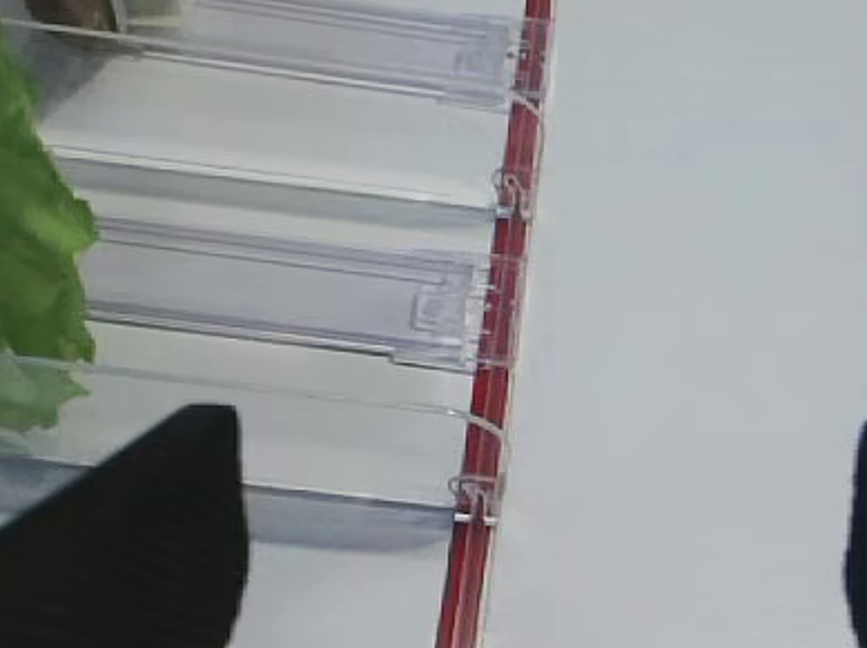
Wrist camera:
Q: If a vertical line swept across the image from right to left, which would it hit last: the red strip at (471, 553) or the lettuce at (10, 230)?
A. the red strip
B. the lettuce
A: B
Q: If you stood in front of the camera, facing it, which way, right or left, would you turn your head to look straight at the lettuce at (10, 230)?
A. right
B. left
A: A
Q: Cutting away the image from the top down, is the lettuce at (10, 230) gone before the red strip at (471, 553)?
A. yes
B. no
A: A
